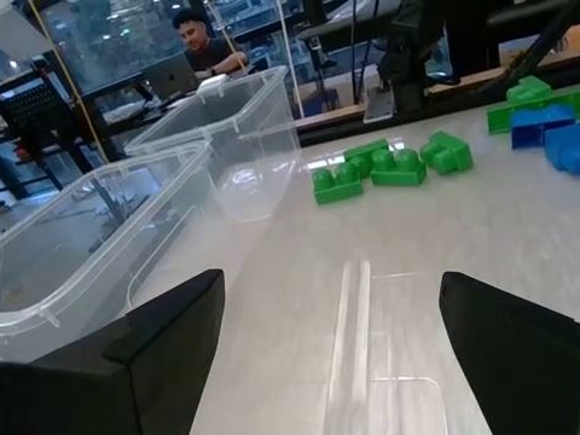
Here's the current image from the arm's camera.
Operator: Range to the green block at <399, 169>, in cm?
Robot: 48.8 cm
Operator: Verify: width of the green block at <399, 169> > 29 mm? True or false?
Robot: true
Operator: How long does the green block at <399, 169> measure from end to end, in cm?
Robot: 6.3 cm
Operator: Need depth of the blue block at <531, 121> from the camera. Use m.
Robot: 0.448 m
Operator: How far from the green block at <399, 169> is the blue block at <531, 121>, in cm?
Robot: 15.6 cm
